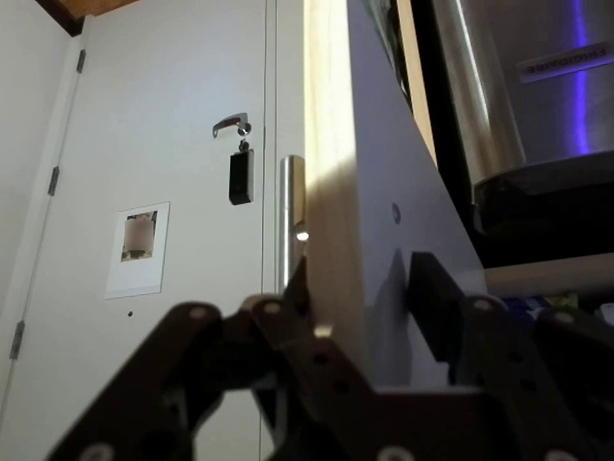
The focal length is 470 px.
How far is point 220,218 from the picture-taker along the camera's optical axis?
155.9cm

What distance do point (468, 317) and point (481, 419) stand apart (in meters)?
0.044

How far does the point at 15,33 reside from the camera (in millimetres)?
2012

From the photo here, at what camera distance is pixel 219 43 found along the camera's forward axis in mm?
1949

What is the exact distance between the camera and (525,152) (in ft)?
1.449

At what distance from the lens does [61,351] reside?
1561 millimetres

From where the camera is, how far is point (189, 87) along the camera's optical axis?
1.899 meters

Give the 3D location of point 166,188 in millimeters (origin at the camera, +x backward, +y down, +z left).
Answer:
(-1705, -155, 520)

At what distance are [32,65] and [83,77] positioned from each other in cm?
22.2

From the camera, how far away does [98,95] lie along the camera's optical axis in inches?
83.12

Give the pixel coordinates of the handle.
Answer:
(290, 218)

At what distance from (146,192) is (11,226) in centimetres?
60.0

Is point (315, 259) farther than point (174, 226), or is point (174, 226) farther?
point (174, 226)

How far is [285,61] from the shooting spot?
1.763m

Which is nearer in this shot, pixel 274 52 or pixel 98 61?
pixel 274 52

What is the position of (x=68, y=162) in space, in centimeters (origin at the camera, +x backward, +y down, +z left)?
(-198.4, -29.5, 104.0)

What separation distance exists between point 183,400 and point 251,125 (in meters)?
1.644
